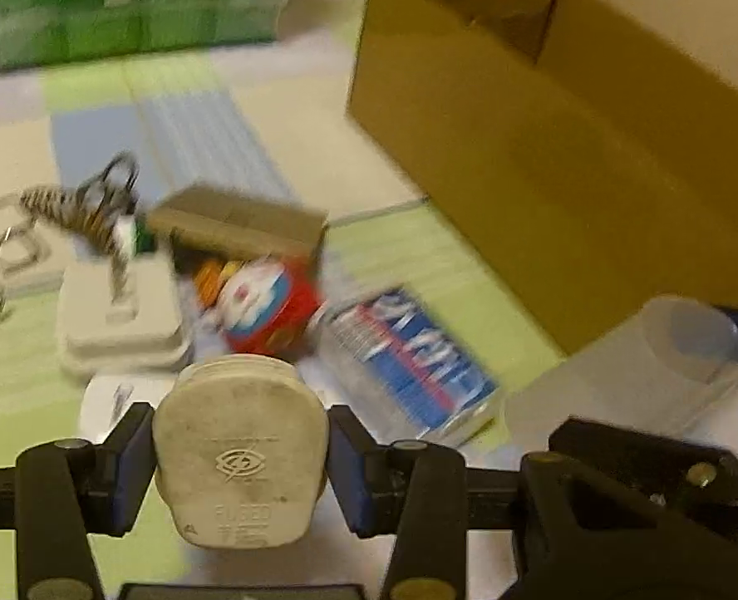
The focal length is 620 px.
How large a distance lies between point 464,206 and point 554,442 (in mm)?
249

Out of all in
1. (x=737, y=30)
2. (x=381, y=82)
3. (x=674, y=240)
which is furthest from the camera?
(x=737, y=30)

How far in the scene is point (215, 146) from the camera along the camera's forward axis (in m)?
0.419

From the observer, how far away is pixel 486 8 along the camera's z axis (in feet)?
1.527

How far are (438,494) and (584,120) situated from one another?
24.7 cm

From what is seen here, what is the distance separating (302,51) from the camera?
550 millimetres

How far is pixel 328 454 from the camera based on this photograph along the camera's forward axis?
0.474 feet

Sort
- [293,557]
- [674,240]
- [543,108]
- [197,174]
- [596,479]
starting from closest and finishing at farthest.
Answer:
[596,479] → [293,557] → [674,240] → [543,108] → [197,174]

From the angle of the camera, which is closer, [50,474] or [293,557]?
[50,474]

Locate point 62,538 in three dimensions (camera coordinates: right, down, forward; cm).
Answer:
(-3.8, 3.1, 6.8)

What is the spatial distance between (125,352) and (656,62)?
44.8 cm

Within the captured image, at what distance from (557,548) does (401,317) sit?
0.232 metres

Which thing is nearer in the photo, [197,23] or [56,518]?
[56,518]

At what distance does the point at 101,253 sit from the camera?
0.301 metres

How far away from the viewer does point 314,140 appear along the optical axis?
45.1cm

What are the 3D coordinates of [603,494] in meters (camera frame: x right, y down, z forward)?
(0.038, 0.030, 0.089)

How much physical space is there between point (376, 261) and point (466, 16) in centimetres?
23.4

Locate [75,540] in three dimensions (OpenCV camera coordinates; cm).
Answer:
(-3.6, 3.2, 6.9)

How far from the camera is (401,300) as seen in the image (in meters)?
0.314

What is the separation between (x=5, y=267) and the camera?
0.995ft

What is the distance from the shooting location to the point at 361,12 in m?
0.654

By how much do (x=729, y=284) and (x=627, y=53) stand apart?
0.993 feet

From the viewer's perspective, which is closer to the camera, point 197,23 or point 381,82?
point 381,82
